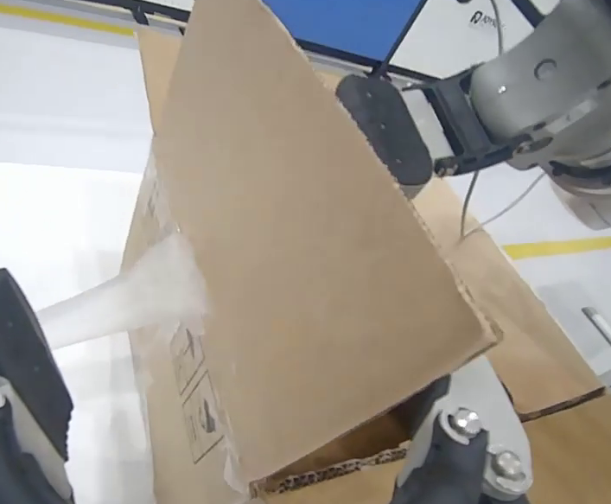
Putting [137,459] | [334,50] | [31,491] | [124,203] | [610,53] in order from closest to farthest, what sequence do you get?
[31,491]
[610,53]
[137,459]
[124,203]
[334,50]

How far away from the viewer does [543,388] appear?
0.967ft

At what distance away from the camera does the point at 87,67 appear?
1628mm

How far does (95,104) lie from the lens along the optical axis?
149.6cm

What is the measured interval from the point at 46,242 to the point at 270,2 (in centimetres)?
242.9

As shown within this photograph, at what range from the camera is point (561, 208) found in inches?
124.23

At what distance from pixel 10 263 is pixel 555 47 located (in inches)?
15.66

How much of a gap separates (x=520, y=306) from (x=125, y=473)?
0.326 metres

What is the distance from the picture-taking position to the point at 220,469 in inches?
6.97

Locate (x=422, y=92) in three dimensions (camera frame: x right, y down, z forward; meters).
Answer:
(0.050, -0.070, 0.197)

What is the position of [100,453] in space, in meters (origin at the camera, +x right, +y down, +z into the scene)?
(-0.146, 0.147, 0.268)

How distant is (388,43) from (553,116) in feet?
10.372

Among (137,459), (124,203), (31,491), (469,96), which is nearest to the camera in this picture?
(31,491)

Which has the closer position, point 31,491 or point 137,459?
point 31,491

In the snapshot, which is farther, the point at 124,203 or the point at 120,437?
the point at 124,203

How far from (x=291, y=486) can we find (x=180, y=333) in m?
0.101

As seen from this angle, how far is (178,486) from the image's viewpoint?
0.740ft

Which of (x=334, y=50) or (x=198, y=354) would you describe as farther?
(x=334, y=50)

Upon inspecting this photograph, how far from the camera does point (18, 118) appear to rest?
1248 millimetres

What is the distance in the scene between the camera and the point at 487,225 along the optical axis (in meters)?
2.420

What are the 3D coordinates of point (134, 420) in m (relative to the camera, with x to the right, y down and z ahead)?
(-0.131, 0.132, 0.296)

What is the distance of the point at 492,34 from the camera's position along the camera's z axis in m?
3.347
